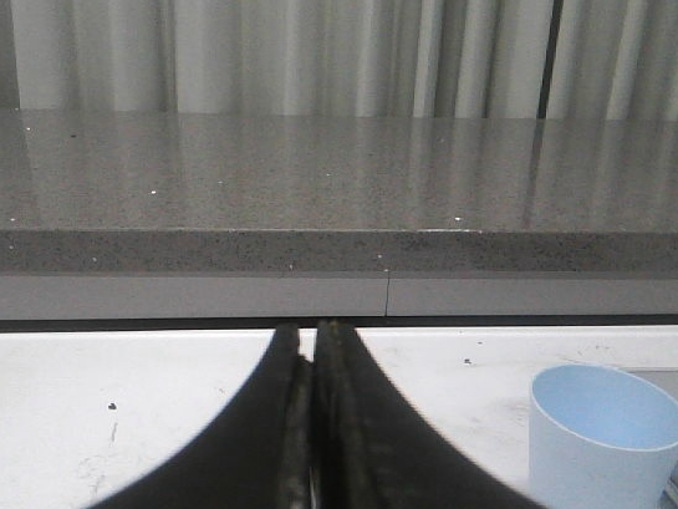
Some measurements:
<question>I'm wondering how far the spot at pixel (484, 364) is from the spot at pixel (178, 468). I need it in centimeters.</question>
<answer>47.3 cm</answer>
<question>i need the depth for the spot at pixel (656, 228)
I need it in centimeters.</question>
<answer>56.5 cm</answer>
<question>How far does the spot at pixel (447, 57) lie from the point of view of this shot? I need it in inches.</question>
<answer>43.6 in</answer>
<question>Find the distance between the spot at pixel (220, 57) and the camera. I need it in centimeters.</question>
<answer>105.2 cm</answer>
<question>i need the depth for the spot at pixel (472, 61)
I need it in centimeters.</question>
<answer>109.2 cm</answer>
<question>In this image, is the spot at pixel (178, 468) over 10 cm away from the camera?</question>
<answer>No</answer>
